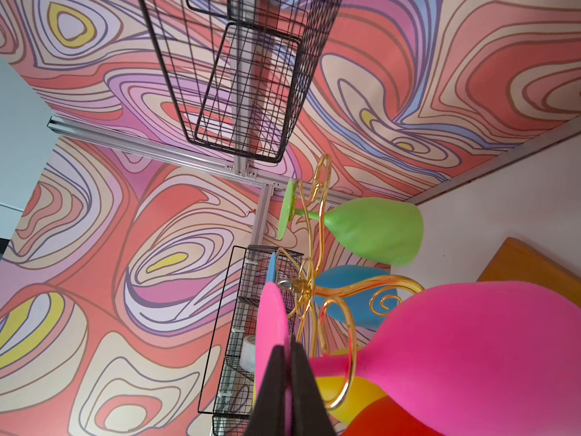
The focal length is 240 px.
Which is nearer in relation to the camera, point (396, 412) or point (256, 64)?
point (396, 412)

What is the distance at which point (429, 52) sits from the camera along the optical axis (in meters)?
0.314

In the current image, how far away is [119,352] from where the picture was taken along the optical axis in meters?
0.552

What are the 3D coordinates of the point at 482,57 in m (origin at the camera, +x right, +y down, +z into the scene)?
(0.236, -0.185, 0.306)

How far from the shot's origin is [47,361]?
0.521 metres

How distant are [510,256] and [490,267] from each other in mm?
32

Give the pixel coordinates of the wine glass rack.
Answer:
(306, 287)

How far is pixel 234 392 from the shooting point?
563 mm

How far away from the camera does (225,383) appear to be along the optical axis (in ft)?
1.828

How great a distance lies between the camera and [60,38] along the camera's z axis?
15.84 inches

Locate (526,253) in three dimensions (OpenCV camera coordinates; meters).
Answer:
(0.316, 0.044, 0.335)

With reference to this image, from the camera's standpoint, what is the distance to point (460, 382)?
11.1 cm

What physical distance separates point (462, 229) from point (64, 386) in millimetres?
881

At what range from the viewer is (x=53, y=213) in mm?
585

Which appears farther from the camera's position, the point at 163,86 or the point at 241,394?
the point at 241,394

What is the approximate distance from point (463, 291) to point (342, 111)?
0.374 meters

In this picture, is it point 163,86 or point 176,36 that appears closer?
point 176,36

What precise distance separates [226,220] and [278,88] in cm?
36.8
